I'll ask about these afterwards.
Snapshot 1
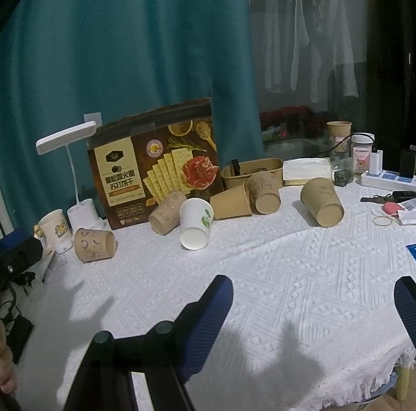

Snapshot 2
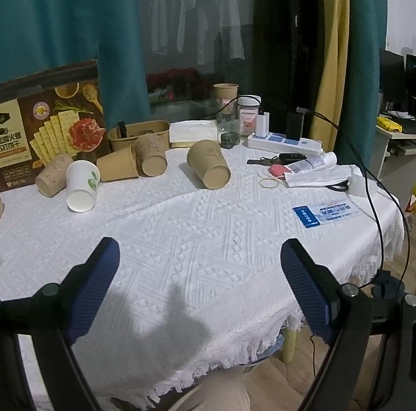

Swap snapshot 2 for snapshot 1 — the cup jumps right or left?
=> Right.
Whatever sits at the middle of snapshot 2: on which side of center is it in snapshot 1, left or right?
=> Right.
